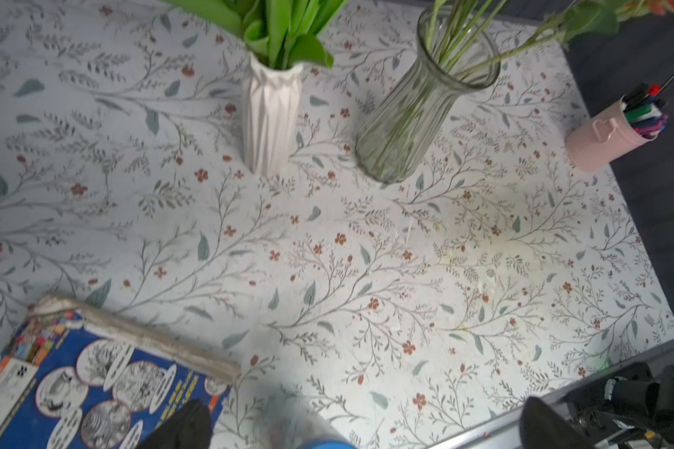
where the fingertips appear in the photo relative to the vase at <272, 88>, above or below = below
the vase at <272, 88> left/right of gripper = left
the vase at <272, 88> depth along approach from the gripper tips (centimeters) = 26
